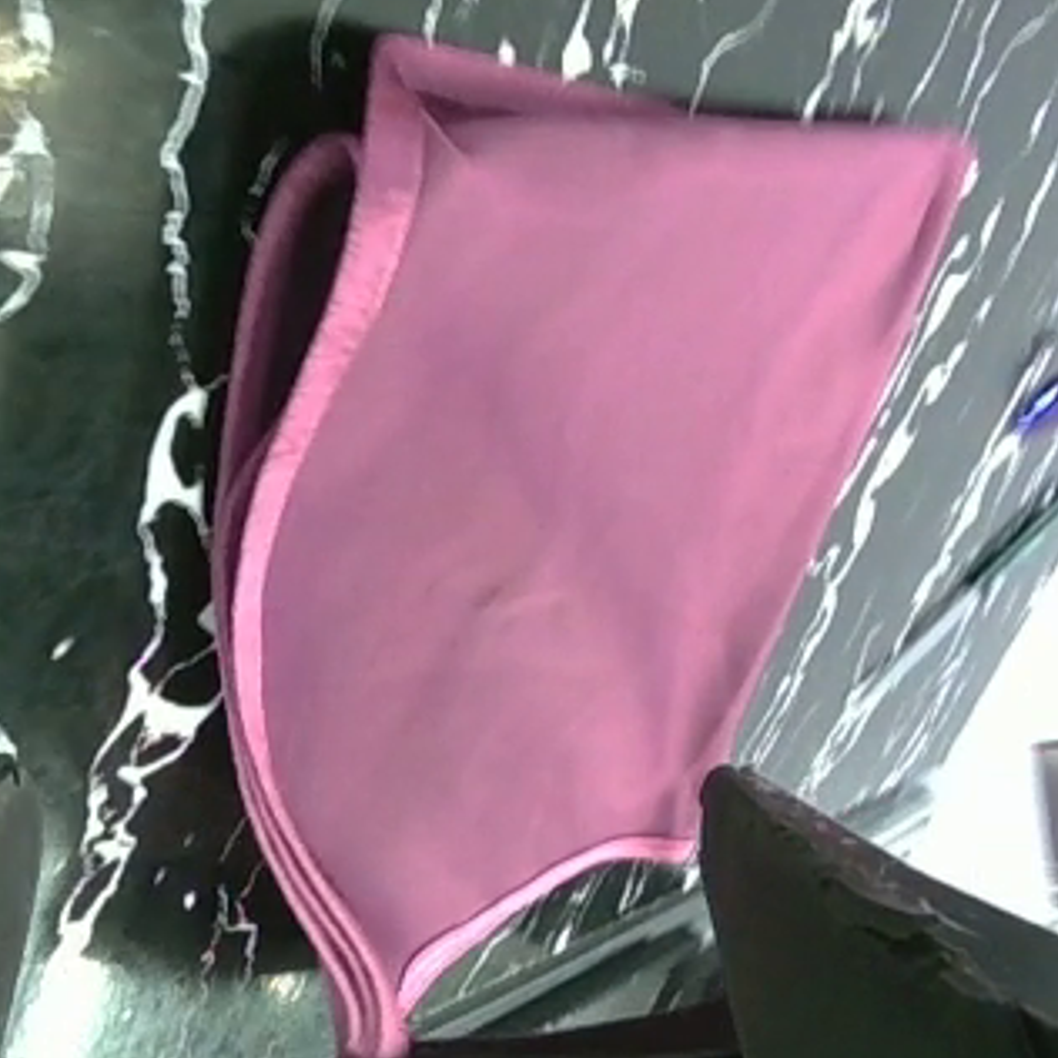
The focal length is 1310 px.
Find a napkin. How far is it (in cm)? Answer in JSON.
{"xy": [557, 470], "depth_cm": 28.8}
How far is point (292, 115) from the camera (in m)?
0.195
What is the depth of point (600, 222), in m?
0.242
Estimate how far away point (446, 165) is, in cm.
19.7
